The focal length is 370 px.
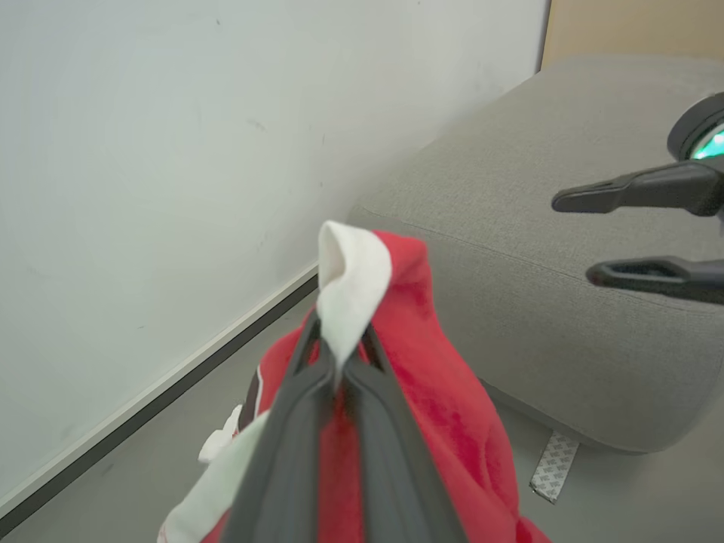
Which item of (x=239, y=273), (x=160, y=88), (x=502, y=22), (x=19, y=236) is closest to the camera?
(x=19, y=236)

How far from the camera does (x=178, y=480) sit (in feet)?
1.924

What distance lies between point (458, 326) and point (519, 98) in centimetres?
59.6

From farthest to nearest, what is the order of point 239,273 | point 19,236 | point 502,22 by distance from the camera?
point 502,22
point 239,273
point 19,236

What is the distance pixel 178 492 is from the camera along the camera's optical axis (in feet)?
1.862

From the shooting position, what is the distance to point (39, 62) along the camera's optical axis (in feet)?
1.322

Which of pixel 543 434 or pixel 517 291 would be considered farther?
pixel 543 434

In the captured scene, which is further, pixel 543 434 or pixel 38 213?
pixel 543 434

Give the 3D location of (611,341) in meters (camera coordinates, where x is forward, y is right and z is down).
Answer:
(0.433, 0.284, 0.080)

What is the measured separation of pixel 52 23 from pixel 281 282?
0.578 metres

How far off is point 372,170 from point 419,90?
0.827 feet

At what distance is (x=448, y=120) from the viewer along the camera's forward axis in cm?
115.0

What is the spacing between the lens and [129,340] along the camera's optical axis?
600 millimetres

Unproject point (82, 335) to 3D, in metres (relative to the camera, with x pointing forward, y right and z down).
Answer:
(0.537, -0.445, 0.101)

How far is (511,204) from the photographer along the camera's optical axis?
54.9cm

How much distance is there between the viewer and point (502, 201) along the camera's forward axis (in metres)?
0.558

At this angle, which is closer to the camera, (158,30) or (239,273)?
(158,30)

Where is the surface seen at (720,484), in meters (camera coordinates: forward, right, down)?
(0.514, 0.506, 0.300)

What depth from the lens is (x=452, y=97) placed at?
3.686 feet

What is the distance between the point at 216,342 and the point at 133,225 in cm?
30.5

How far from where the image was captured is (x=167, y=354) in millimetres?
667

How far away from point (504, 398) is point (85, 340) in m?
0.677

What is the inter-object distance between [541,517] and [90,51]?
34.12 inches
